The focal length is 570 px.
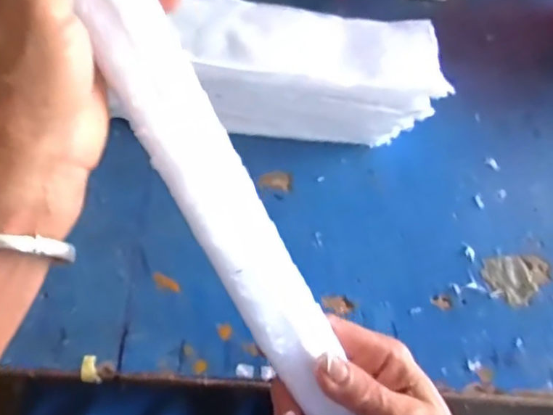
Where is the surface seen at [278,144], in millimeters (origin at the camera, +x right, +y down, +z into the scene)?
(-1, -61, 538)

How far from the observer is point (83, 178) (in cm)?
22.6

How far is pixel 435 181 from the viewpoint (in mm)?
541

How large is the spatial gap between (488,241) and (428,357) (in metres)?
0.124

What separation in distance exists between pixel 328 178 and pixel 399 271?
10.1 centimetres

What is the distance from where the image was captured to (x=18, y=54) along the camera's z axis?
0.599ft

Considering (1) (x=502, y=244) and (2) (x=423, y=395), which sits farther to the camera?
(1) (x=502, y=244)

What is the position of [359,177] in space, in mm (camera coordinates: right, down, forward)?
(72, -29, 532)

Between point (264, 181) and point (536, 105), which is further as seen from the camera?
point (536, 105)

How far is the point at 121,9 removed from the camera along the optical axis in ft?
0.729

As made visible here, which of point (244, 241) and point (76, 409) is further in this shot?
point (76, 409)

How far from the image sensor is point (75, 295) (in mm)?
439

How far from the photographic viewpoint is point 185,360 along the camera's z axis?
0.432m

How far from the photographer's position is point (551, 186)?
0.558 m

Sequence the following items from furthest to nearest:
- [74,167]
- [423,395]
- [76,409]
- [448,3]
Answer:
[448,3] > [76,409] > [423,395] > [74,167]

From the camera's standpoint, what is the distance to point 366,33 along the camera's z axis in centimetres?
53.4

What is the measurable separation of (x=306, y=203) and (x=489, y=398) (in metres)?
0.200

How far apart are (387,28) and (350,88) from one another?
0.090m

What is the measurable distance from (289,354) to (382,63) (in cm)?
30.4

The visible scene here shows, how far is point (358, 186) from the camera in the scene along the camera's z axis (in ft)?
1.730

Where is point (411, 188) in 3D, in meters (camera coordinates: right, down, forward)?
(0.118, -0.019, 0.534)

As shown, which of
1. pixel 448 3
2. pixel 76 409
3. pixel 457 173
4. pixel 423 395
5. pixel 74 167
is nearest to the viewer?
pixel 74 167

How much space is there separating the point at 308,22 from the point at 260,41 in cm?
6.2
